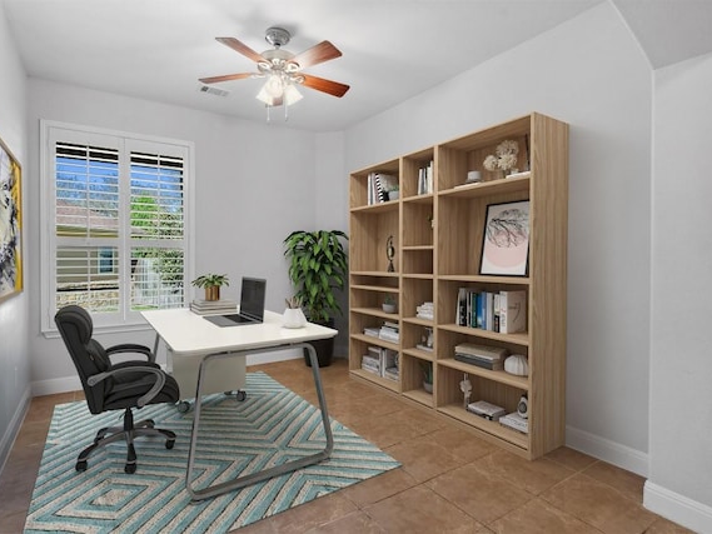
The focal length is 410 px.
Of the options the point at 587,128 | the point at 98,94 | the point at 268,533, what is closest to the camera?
the point at 268,533

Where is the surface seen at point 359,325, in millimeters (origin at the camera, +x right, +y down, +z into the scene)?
(36, 630, 4393)

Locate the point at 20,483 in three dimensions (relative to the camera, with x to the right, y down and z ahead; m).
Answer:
(-1.87, 1.21, 2.23)

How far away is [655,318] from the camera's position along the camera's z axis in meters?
2.09

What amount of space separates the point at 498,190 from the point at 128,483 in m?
3.02

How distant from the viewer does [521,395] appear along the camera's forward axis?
3.02 m

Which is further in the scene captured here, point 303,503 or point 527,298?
point 527,298

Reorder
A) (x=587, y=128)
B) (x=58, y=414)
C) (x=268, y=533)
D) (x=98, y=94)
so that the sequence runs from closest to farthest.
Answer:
(x=268, y=533), (x=587, y=128), (x=58, y=414), (x=98, y=94)

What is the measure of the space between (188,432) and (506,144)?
3.07 metres

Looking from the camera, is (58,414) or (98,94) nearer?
(58,414)

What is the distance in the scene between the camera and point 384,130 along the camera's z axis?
450 cm

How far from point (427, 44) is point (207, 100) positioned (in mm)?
2333

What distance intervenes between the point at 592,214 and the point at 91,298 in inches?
171

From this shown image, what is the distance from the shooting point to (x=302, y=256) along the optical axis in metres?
4.77

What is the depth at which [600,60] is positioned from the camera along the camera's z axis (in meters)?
2.65

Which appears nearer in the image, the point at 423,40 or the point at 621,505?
the point at 621,505

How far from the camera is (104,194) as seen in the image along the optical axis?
3.96 meters

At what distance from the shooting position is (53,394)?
3721mm

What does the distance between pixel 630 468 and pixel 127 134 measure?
4937 mm

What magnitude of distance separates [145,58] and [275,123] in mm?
1766

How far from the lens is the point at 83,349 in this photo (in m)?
2.21

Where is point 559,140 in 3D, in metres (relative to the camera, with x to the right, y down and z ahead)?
(1.34, -0.83, 2.73)

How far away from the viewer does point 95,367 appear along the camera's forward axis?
2.28 meters
